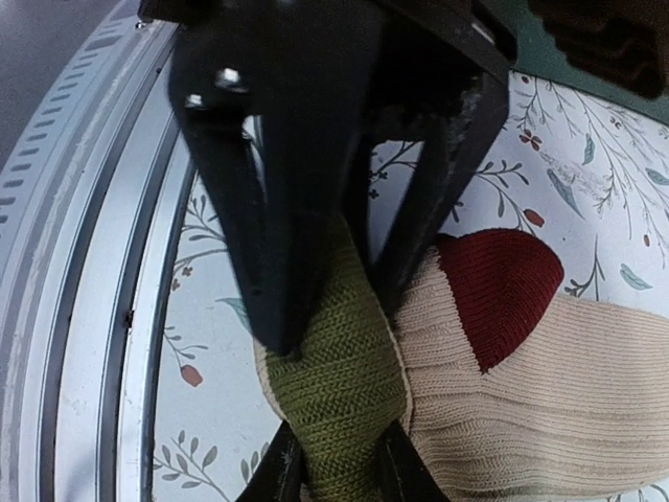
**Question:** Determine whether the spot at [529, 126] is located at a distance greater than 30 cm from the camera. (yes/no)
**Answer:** No.

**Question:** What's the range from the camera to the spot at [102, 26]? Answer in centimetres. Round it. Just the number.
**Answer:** 21

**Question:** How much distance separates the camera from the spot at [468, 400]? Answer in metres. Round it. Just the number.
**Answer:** 0.10

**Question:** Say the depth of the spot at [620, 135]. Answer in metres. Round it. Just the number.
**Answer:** 0.19

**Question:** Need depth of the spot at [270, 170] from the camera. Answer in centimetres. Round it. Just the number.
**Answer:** 6

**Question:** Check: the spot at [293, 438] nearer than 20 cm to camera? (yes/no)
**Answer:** Yes.

